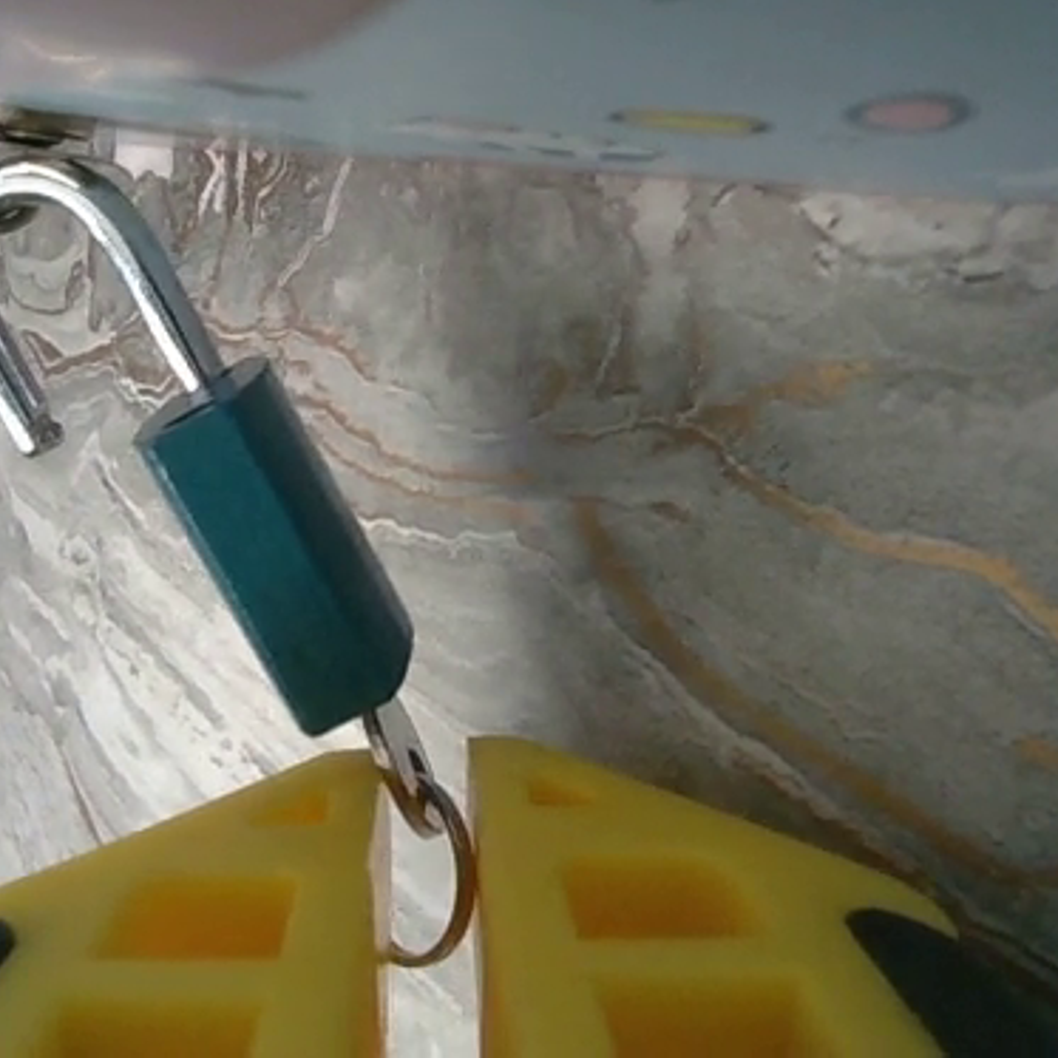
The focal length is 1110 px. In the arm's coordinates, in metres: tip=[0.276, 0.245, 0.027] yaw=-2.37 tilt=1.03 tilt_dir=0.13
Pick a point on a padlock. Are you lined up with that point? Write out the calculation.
Padlock: pixel (268, 540)
Where the gripper would land if lowered vertically: (430, 797)
Offset right in the picture ~ 0.003 m
Offset up in the picture ~ 0.022 m
Picture right, in the arm's axes = (cos(yaw), sin(yaw)) = (cos(-2.37), sin(-2.37)) = (-0.717, -0.697)
Picture up, in the arm's axes = (-sin(yaw), cos(yaw)) = (0.697, -0.717)
Move = offset right * picture right + offset up * picture up = 0.003 * (-0.717, -0.697) + 0.022 * (0.697, -0.717) = (0.013, -0.018) m
Target = tip + move = (0.276, 0.245) + (0.013, -0.018) = (0.289, 0.227) m
Distance to move = sqrt(0.013**2 + (-0.018)**2) = 0.022 m
Lined up (within 0.02 m)? 0.022 >= 0.02, so no
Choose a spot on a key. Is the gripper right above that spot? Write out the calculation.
Key: pixel (404, 753)
Where the gripper would land if lowered vertically: (430, 797)
Offset right in the picture ~ 0.002 m
Offset up in the picture ~ 0.005 m
Picture right, in the arm's axes = (cos(yaw), sin(yaw)) = (cos(-2.37), sin(-2.37)) = (-0.717, -0.697)
Picture up, in the arm's axes = (-sin(yaw), cos(yaw)) = (0.697, -0.717)
Move = offset right * picture right + offset up * picture up = 0.002 * (-0.717, -0.697) + 0.005 * (0.697, -0.717) = (0.002, -0.005) m
Target = tip + move = (0.276, 0.245) + (0.002, -0.005) = (0.278, 0.240) m
Distance to move = sqrt(0.002**2 + (-0.005)**2) = 0.005 m
Lined up (within 0.02 m)? 0.005 < 0.02, so yes
